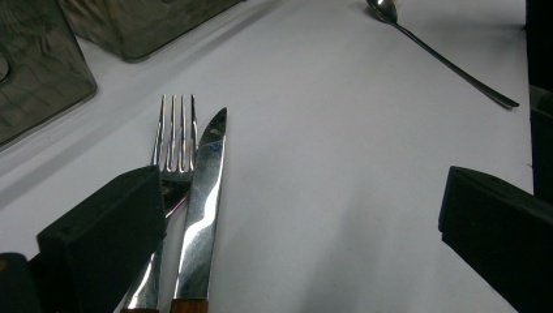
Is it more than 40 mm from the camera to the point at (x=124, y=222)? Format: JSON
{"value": true}

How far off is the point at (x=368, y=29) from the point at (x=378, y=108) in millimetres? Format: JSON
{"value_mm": 114}

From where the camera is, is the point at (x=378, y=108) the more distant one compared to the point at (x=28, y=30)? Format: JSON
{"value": true}

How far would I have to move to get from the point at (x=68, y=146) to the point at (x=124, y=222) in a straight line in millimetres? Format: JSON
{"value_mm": 116}

